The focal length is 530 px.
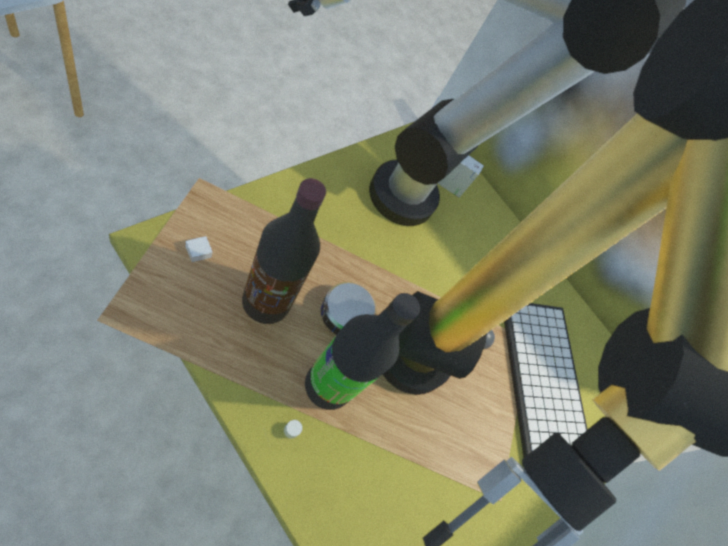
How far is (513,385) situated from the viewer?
894 mm

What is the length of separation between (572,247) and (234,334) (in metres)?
0.50

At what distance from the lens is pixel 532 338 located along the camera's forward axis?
0.94 m

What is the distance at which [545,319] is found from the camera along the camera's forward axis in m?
0.96

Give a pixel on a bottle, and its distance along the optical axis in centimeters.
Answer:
[284, 257], 63.8 centimeters

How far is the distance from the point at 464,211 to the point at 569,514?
0.69 m

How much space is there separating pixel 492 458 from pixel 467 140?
0.49 m

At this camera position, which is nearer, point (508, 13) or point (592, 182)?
point (592, 182)

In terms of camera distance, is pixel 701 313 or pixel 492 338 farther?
pixel 492 338

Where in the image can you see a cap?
(293, 429)

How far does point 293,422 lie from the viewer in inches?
28.91

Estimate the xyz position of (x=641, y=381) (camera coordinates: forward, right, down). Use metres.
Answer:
(0.429, 0.228, 0.089)

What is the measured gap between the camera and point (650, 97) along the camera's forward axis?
374 millimetres

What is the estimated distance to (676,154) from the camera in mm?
383

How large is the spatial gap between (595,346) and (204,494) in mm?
1018

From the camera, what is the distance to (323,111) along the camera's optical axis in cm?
209.6

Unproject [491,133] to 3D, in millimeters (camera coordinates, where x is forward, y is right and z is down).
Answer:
(772, 188, -205)

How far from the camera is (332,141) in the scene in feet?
6.70

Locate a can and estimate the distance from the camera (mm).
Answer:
(345, 305), 823 mm
